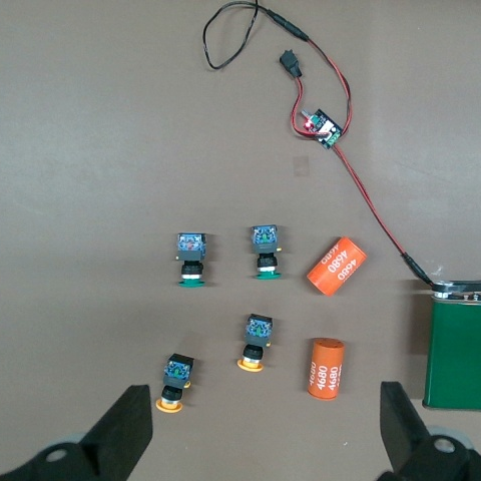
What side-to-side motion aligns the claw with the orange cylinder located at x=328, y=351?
Right by 6.0 cm
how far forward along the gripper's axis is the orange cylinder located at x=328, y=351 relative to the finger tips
Roughly 38.4 cm
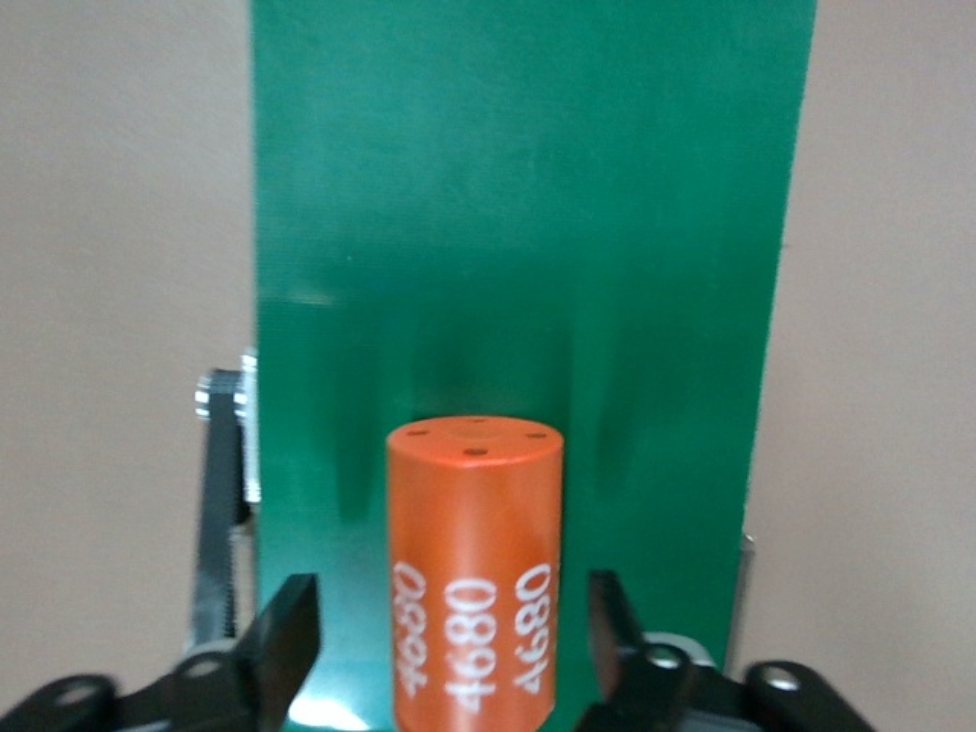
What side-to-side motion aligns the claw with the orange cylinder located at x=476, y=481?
Right by 0.7 cm
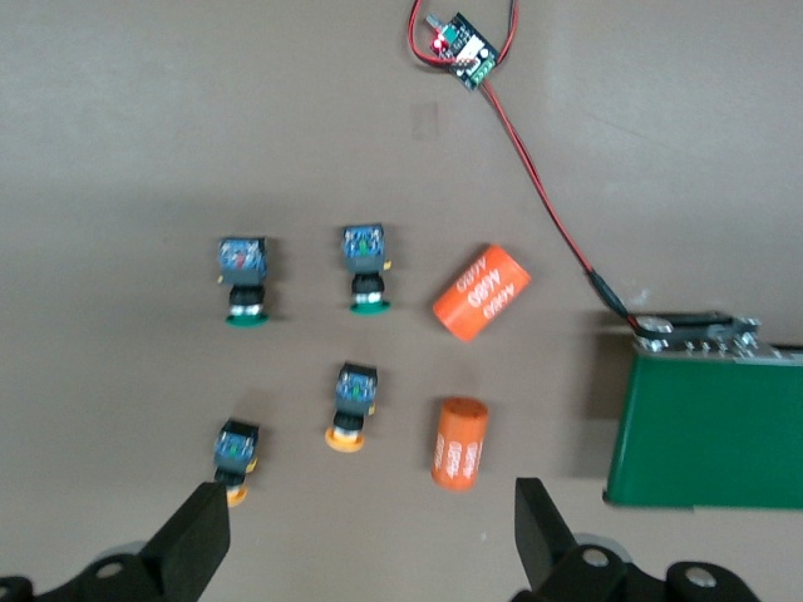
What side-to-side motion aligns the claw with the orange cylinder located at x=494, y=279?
Right by 8.5 cm
